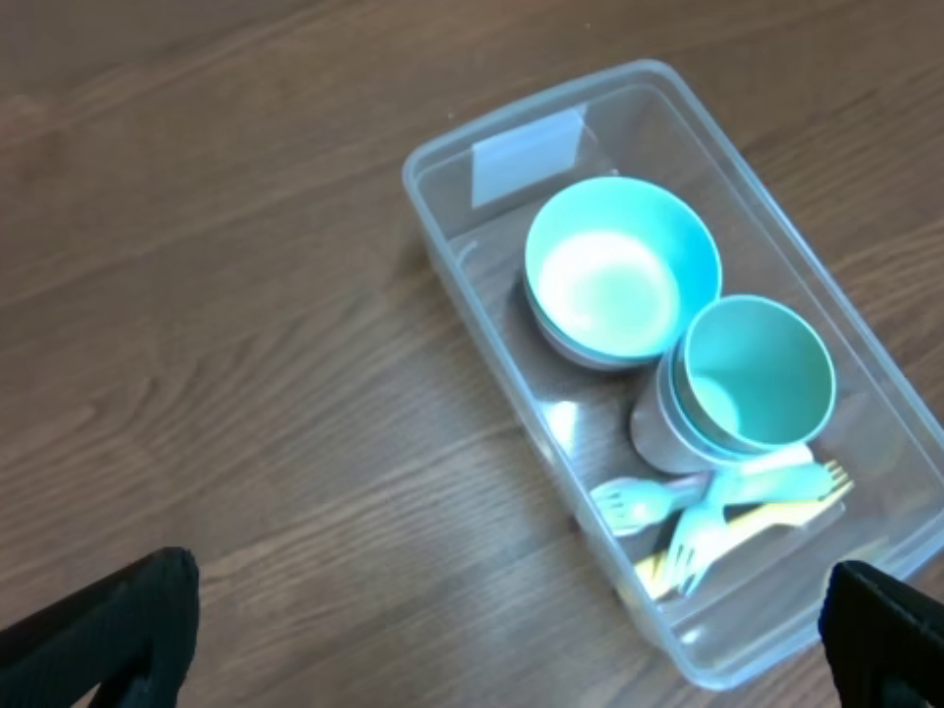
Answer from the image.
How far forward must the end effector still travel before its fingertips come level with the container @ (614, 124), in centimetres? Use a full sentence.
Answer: Depth-wise, along the approach, the container @ (614, 124) lies in front of the fingers by 37.9 cm.
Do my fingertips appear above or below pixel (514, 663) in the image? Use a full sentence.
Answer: The fingertips appear above pixel (514, 663) in the image.
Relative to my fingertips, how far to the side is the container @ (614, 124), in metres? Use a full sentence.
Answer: The left-right offset of the container @ (614, 124) with respect to the end effector is 0.067 m right.
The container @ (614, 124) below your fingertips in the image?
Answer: No.
